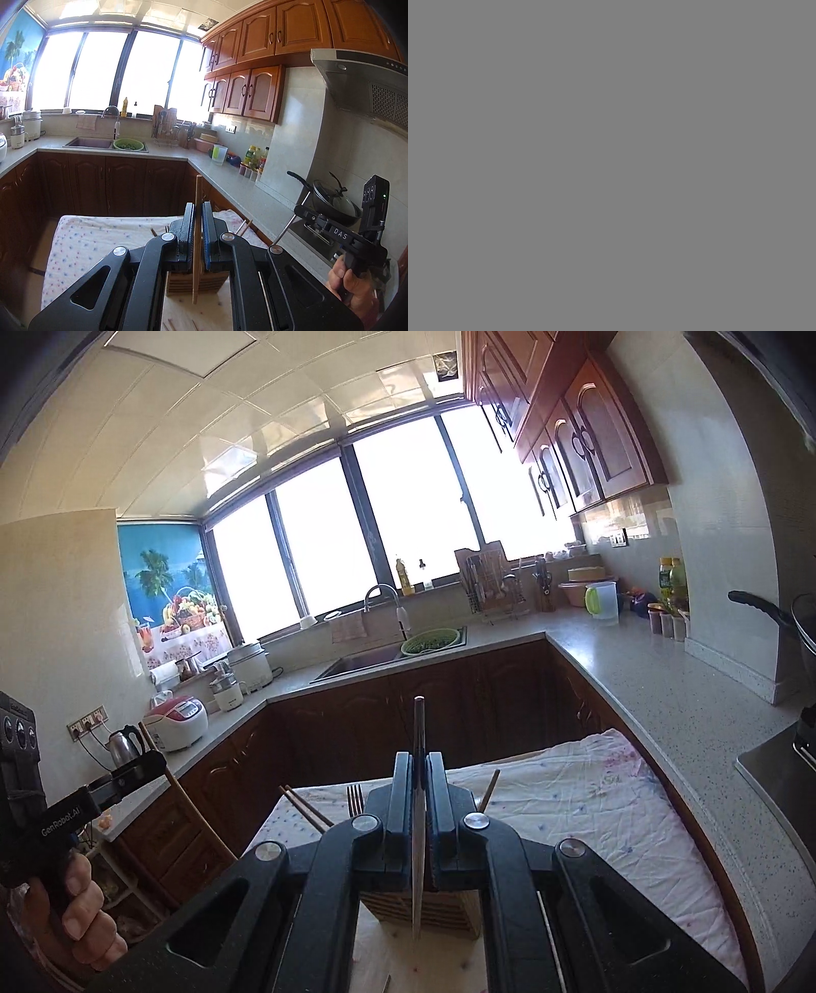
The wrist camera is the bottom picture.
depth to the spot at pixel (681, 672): 0.55 m.
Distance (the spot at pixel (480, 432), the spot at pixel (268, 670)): 2.13 m.
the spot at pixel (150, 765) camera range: 0.15 m.
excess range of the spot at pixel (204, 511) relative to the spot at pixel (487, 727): 0.47 m.
